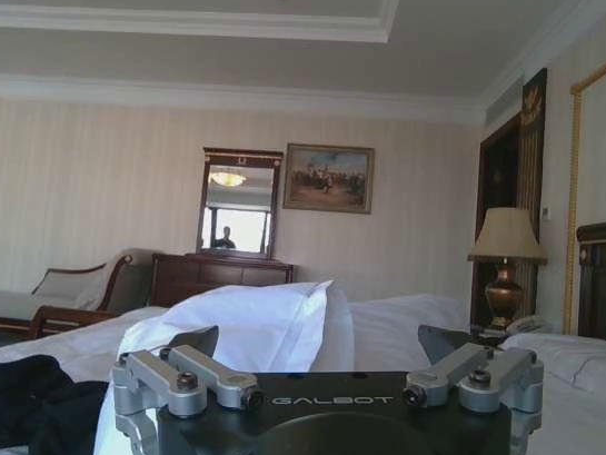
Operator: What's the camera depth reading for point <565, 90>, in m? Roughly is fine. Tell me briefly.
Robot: Close to 2.5 m.
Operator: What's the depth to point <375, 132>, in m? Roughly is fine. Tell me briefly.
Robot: Its depth is about 4.0 m.
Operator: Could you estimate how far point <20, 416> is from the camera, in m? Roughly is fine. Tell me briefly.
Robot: About 0.6 m.
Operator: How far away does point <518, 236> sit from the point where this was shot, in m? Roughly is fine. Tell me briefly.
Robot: Roughly 2.5 m.
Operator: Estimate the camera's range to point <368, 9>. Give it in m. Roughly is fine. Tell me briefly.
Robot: It's 2.9 m away.
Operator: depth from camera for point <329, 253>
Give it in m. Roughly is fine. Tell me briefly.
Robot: Roughly 3.9 m from the viewpoint.
